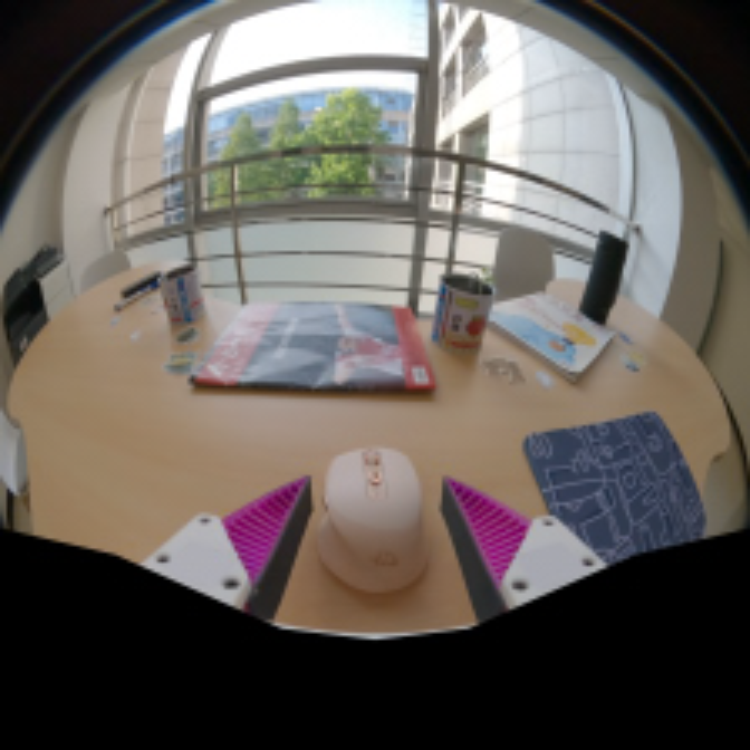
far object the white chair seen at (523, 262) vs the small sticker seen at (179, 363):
The white chair
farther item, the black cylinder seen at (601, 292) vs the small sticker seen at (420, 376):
The black cylinder
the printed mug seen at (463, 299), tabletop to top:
8.0 centimetres
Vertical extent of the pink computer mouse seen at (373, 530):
4.4 centimetres
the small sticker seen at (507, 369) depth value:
35.0 centimetres
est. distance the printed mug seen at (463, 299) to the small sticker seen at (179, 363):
37.4 centimetres
